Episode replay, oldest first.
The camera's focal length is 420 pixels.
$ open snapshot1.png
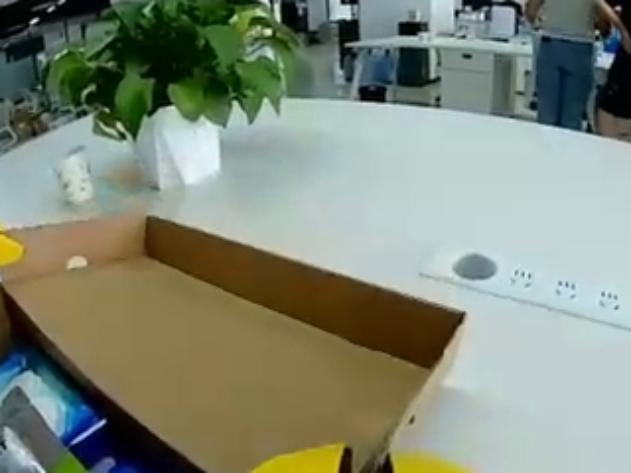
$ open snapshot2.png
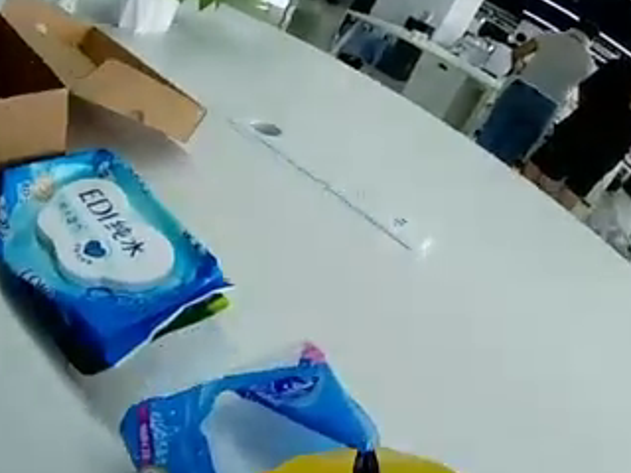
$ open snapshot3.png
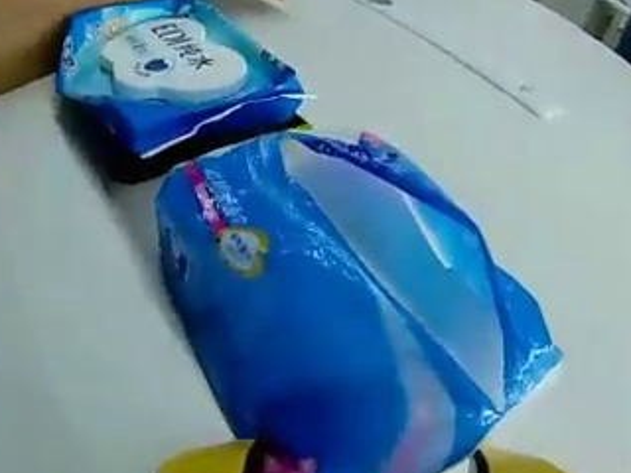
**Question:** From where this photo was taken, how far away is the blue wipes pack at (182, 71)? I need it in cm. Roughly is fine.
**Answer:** 20 cm

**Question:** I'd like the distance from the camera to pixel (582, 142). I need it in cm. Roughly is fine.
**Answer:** 32 cm

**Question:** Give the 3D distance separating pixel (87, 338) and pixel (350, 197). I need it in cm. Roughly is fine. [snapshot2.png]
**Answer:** 34 cm

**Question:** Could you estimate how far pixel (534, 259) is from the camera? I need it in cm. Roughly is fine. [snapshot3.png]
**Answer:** 21 cm

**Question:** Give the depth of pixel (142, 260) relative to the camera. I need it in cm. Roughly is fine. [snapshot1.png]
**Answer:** 36 cm

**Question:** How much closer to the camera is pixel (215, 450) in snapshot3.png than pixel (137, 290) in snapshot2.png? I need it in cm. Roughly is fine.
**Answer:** 12 cm

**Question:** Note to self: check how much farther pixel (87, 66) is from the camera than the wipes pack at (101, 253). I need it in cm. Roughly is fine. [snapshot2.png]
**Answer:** 19 cm

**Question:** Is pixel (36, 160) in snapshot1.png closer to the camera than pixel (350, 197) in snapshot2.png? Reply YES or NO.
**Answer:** NO

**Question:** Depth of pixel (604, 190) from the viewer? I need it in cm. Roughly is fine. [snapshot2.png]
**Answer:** 232 cm

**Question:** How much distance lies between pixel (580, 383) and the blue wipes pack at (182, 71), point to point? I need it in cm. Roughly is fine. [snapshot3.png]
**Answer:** 26 cm

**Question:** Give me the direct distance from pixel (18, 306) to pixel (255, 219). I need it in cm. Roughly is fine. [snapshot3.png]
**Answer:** 11 cm

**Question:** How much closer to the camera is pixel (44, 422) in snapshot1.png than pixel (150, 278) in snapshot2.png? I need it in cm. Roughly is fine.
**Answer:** 7 cm

